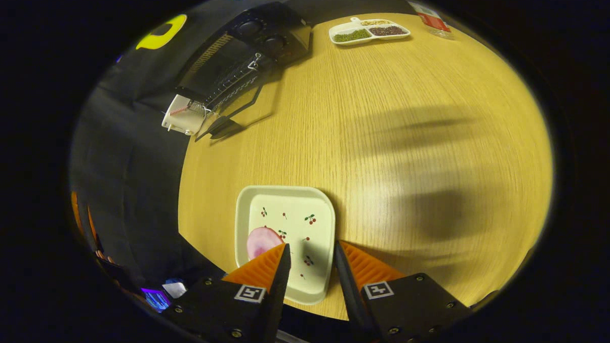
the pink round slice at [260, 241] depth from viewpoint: 18.1 centimetres
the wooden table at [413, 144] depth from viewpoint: 12.2 centimetres
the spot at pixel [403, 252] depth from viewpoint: 10.2 centimetres
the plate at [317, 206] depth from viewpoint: 15.8 centimetres
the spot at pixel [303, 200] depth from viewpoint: 16.8 centimetres
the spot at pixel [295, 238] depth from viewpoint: 16.1 centimetres
